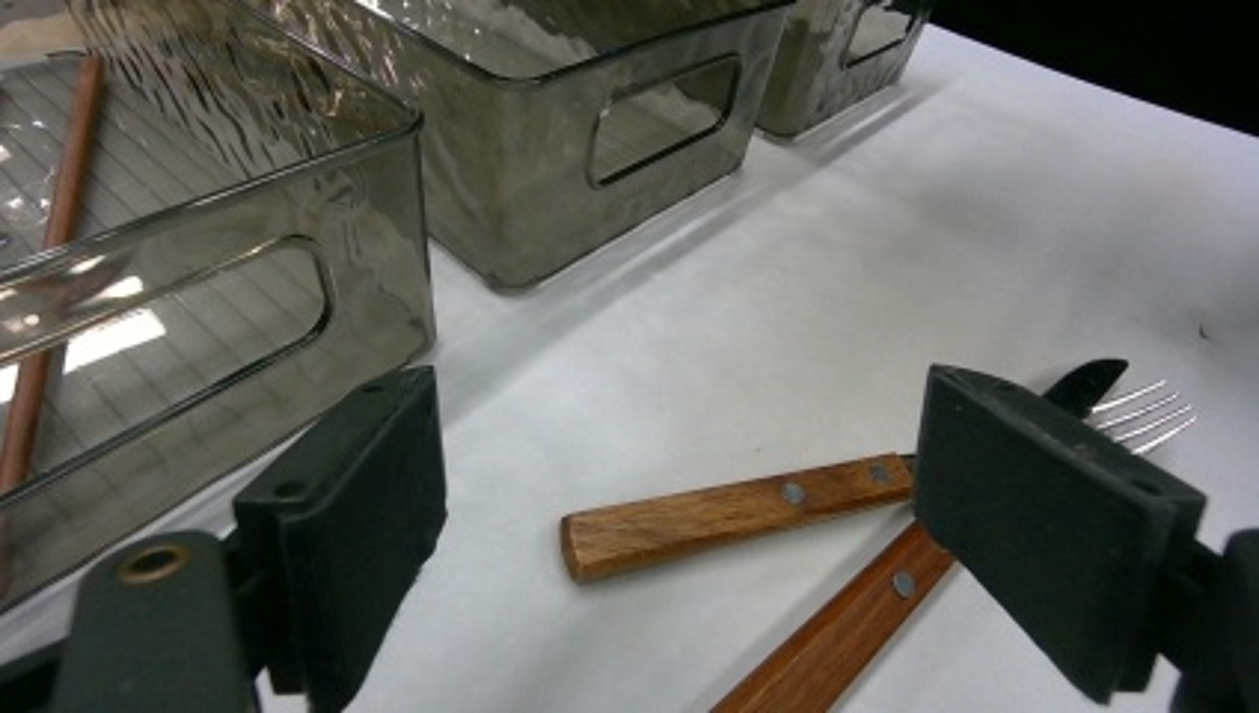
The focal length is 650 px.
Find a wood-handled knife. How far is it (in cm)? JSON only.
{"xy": [743, 515], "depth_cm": 16.5}
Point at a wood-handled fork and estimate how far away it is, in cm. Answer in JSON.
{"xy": [844, 631], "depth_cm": 14.8}
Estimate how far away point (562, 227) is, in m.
0.221
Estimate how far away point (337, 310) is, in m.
0.160
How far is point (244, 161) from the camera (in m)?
0.234
